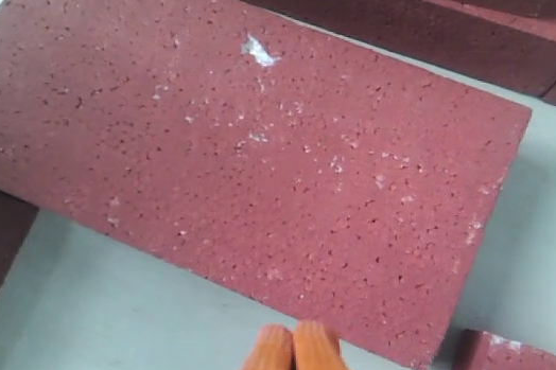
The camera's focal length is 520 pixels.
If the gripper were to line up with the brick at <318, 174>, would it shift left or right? right
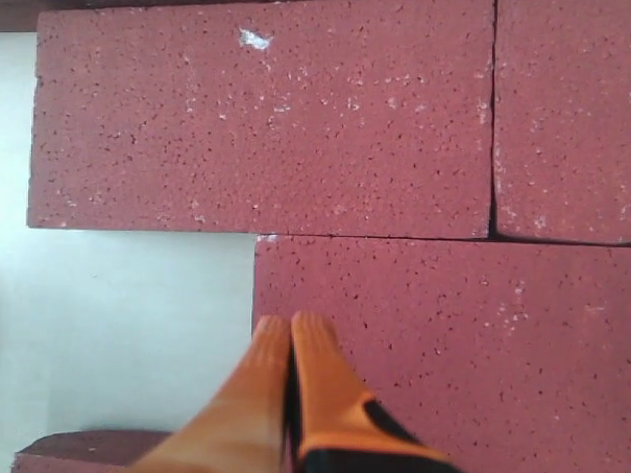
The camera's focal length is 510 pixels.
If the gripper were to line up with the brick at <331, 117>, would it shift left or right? right
